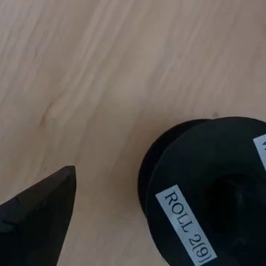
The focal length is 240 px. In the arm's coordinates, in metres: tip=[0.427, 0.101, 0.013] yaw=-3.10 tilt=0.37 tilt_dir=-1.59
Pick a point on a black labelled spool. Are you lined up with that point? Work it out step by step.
Black labelled spool: at (193, 166)
Going straight down, the gripper lands at: (143, 176)
Gap right in the image ≈ 0.016 m
Gap up in the image ≈ 0.007 m
Image right, in the arm's axes = (cos(yaw), sin(yaw)) = (cos(-3.10), sin(-3.10)) = (-0.999, -0.042)
Image up, in the arm's axes = (-sin(yaw), cos(yaw)) = (0.042, -0.999)
Move = gap right × image right + gap up × image up = 0.016 × (-0.999, -0.042) + 0.007 × (0.042, -0.999) = (-0.016, -0.008) m
New position = tip + move = (0.427, 0.101) + (-0.016, -0.008) = (0.411, 0.093) m
Length of the move = √((-0.016)² + (-0.008)²) = 0.018 m
Lined up (within 0.02 m)? 0.018 < 0.02, so yes
